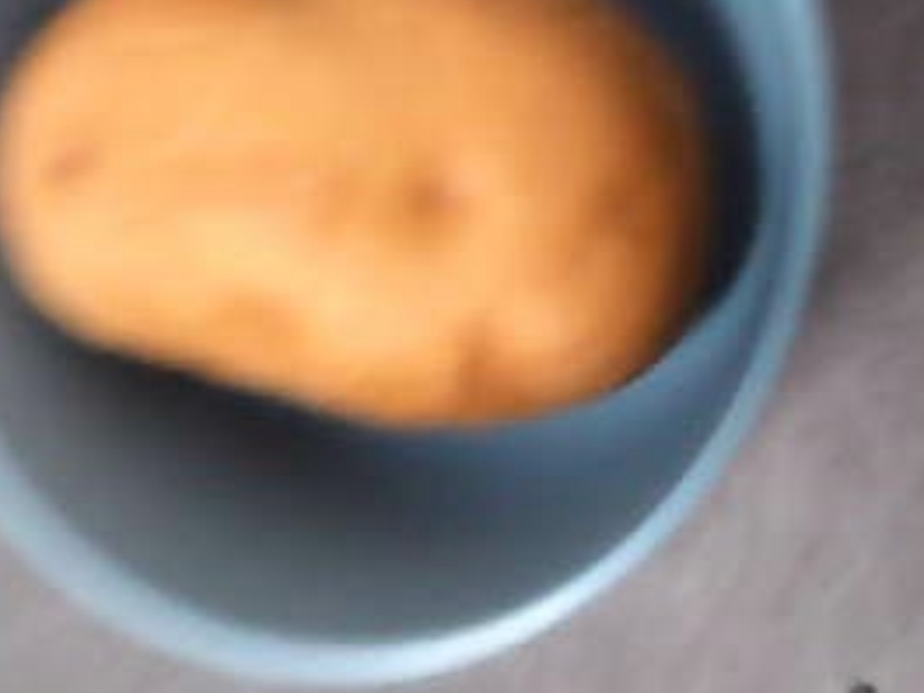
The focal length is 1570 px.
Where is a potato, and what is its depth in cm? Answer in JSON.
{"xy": [344, 166], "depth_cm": 17.6}
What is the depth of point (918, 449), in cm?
21.8
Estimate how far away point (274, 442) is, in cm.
23.1
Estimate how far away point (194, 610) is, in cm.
19.3
